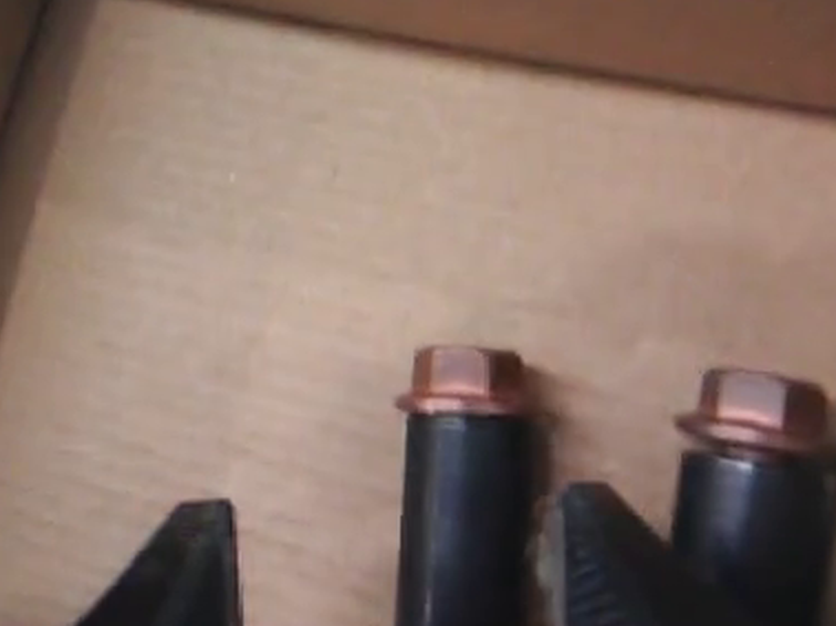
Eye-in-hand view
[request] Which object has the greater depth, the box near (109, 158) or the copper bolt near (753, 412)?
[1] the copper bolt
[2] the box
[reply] [2] the box
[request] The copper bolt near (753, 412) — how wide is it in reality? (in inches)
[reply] 0.4 inches.
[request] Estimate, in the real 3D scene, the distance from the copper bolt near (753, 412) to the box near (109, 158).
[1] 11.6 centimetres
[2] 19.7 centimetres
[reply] [1] 11.6 centimetres
